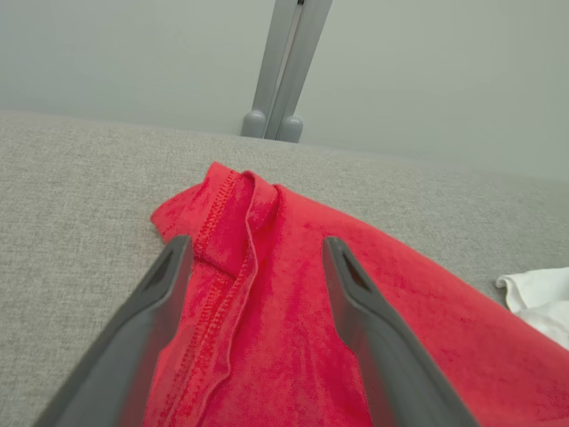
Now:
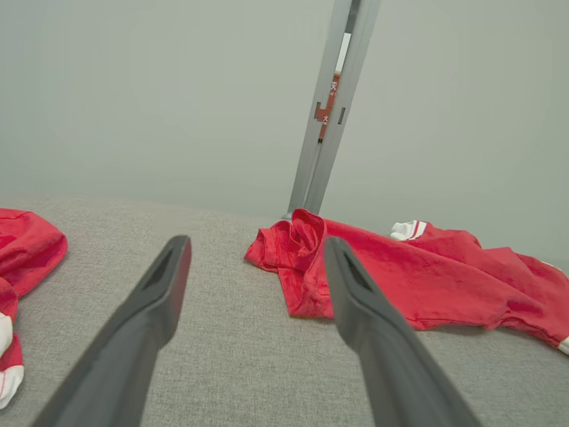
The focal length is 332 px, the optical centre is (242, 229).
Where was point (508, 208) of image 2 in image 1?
[534, 107]
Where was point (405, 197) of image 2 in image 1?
[413, 88]
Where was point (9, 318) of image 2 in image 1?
out of view
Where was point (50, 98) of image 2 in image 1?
out of view
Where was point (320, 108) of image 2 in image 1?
out of view
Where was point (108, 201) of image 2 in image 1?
out of view
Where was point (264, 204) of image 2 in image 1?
[219, 97]
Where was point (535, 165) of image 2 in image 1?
out of view
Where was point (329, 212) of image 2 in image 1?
[309, 109]
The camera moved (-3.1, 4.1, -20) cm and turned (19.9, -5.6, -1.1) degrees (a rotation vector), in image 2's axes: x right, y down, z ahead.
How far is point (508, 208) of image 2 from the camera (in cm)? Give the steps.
In image 1: (534, 107)
Lens distortion: too large to triangulate
Estimated depth ≈ 80.6 cm
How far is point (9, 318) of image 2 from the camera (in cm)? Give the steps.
In image 1: out of view, so can't triangulate
Estimated depth ≈ 22.8 cm
